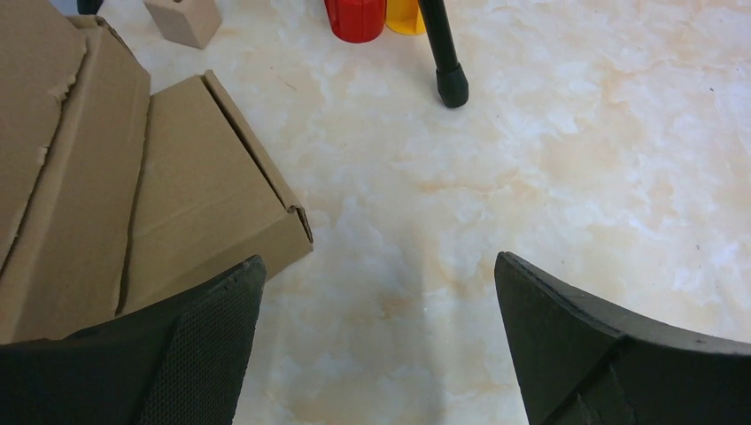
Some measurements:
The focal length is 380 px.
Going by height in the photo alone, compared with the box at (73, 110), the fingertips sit lower.
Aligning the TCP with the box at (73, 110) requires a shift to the left.
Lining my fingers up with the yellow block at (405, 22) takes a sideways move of 16 millimetres to the right.
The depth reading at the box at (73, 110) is 144 millimetres.
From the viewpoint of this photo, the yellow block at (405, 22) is 268 millimetres away.
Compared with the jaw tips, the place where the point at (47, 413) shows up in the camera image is lower.
